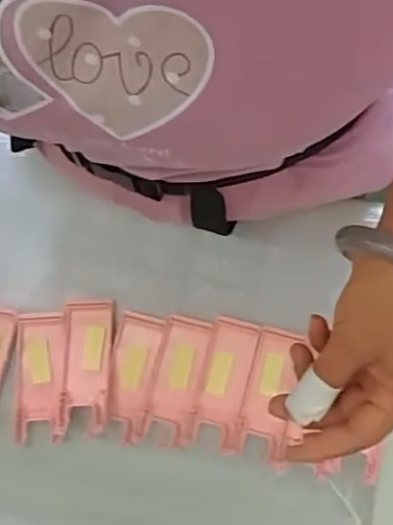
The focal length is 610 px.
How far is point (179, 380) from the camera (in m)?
0.504
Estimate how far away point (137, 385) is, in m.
0.500
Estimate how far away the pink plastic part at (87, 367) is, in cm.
50.4
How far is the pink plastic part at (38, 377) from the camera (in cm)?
50.0
